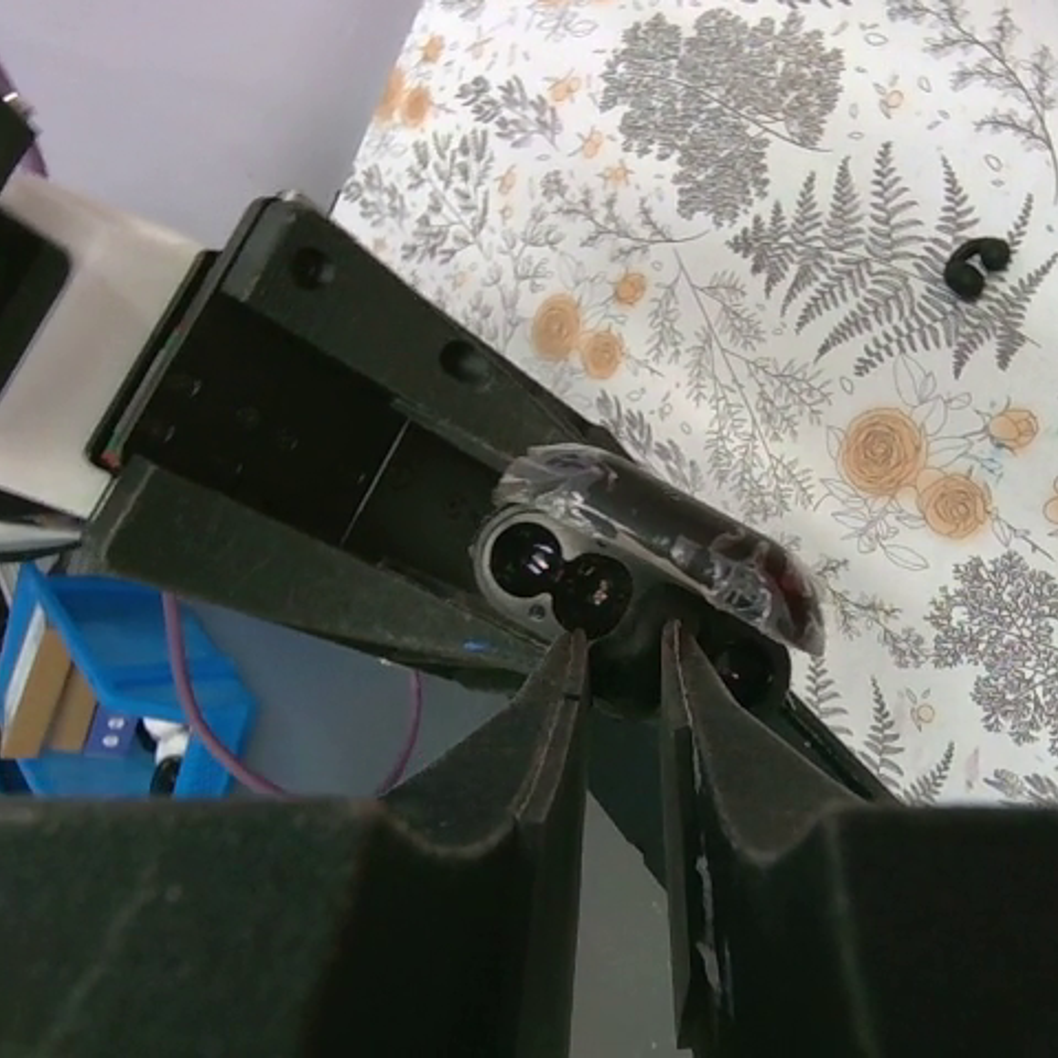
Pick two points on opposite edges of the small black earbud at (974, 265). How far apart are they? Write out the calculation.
Actual span ~ 2.7 cm
Endpoints: (952, 291), (999, 239)
Apparent span = sqrt((999 - 952)**2 + (291 - 239)**2) = 70 px
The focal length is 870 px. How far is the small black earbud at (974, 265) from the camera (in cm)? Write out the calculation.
Depth = focal length * actual span / apparent span = 870 * 2.7 / 70 = 33.6 cm
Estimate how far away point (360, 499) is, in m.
0.19
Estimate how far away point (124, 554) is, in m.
0.15
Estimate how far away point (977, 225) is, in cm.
36.5
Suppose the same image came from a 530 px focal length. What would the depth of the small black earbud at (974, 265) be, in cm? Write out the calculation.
Depth = focal length * actual span / apparent span = 530 * 2.7 / 70 = 20.4 cm
